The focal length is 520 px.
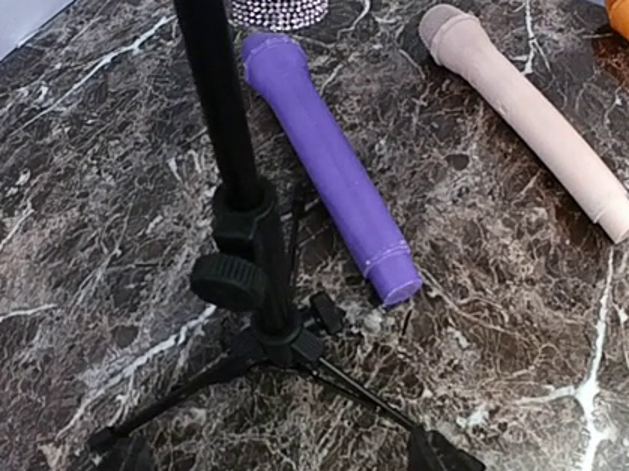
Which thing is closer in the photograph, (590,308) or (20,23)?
(590,308)

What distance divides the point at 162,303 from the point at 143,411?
0.071 m

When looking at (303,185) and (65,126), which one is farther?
(65,126)

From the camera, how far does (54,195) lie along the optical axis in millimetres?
350

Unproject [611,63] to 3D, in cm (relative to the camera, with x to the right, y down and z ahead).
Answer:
(27.8, -15.0, 40.4)

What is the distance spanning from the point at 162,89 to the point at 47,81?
0.129 m

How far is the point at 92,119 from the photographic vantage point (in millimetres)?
392

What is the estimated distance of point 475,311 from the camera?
11.39 inches

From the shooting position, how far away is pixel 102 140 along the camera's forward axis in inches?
14.89

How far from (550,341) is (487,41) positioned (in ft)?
0.747

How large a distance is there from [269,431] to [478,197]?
0.198m

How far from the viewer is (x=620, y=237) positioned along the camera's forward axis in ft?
0.960

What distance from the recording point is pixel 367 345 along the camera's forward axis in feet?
0.924

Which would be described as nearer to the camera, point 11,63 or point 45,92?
point 45,92

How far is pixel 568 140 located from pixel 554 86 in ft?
0.325

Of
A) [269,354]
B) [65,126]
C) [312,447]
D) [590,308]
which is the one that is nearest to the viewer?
[269,354]

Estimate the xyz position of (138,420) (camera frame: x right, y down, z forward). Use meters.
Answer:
(-0.090, 0.099, 0.247)

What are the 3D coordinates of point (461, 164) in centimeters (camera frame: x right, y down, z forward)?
(10.3, -4.8, 34.8)

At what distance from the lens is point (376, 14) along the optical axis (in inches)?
17.76

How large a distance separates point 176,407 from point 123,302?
77mm

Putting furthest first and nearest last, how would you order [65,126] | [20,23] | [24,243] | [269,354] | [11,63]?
[20,23]
[11,63]
[65,126]
[24,243]
[269,354]

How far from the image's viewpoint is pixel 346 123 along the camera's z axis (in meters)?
0.374

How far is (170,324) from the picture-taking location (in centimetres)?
29.3
